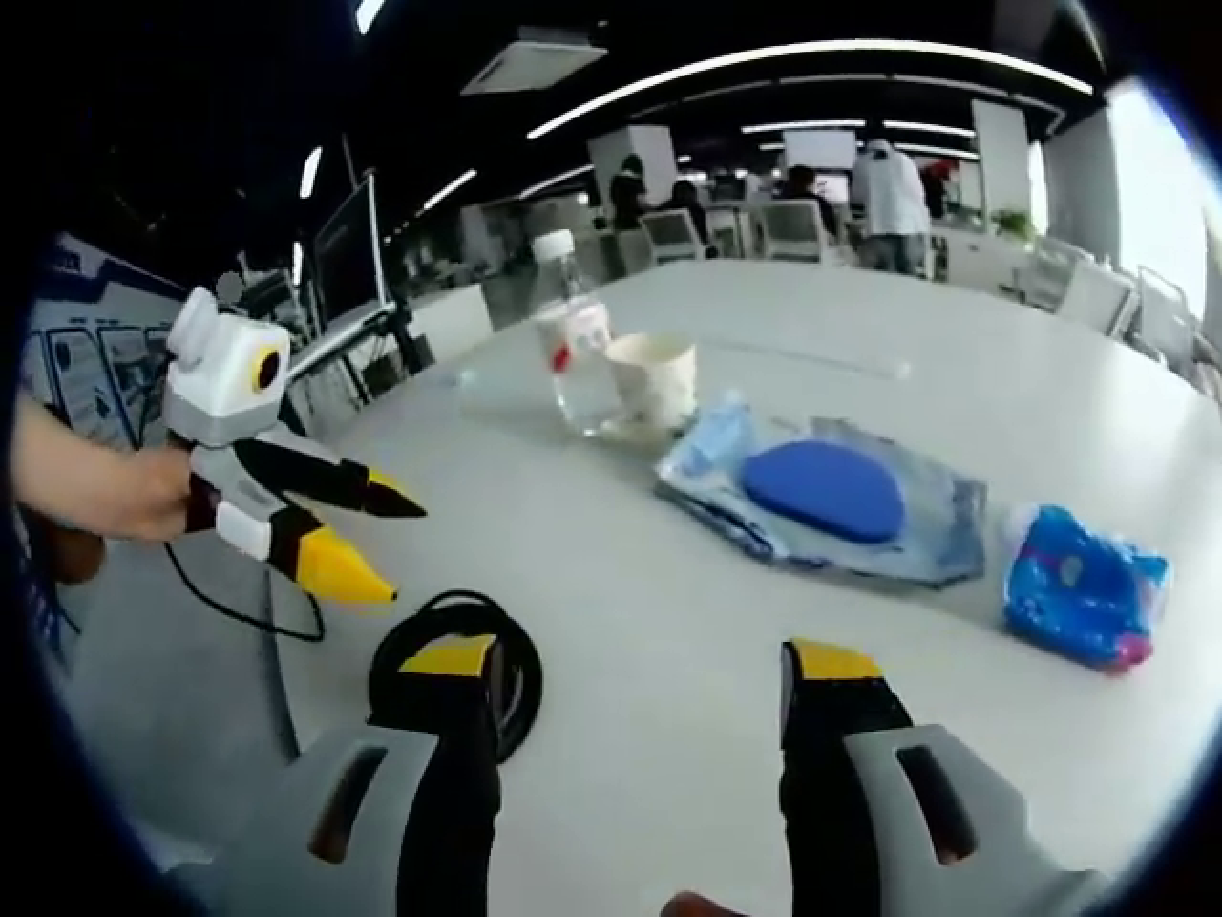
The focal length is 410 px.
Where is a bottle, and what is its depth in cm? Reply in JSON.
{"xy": [569, 319], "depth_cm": 29.3}
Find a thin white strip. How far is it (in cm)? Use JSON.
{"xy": [579, 170], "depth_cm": 440.6}
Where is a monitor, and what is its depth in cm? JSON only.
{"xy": [350, 281], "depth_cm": 56.4}
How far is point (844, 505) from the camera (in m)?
0.22
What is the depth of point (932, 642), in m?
0.14
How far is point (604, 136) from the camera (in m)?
3.83
